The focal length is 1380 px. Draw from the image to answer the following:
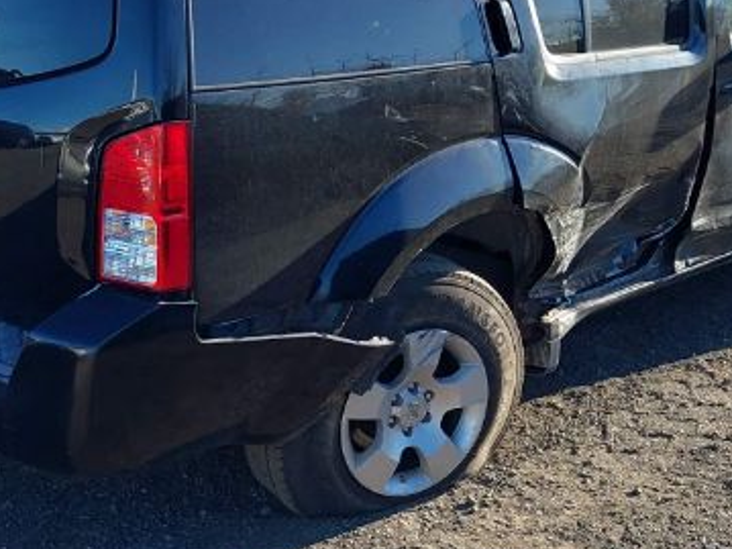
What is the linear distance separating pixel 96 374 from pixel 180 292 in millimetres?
267

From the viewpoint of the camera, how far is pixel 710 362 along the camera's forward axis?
5.22 meters

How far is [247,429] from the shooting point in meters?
3.55

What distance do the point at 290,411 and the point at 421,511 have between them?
2.33ft

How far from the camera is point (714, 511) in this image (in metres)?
4.11

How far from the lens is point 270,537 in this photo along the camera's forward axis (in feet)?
12.8

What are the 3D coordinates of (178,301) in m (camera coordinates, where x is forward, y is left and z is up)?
(3.26, 0.44, -0.06)

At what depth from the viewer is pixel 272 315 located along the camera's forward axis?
3.45 metres

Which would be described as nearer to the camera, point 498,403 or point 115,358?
point 115,358

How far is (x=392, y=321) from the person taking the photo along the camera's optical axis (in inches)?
146

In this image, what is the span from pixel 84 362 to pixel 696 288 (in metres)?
3.49

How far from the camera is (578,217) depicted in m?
4.19

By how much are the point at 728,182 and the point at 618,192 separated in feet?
2.25

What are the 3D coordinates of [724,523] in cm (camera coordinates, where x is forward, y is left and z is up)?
(404, -106, -73)

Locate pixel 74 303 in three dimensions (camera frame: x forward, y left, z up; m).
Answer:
(3.28, 0.69, -0.07)

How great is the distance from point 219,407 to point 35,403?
44 centimetres

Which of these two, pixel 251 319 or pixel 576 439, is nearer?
pixel 251 319

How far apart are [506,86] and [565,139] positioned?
0.32 m

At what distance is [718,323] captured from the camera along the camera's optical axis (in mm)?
5605

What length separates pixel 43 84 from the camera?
3232mm

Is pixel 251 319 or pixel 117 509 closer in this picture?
pixel 251 319
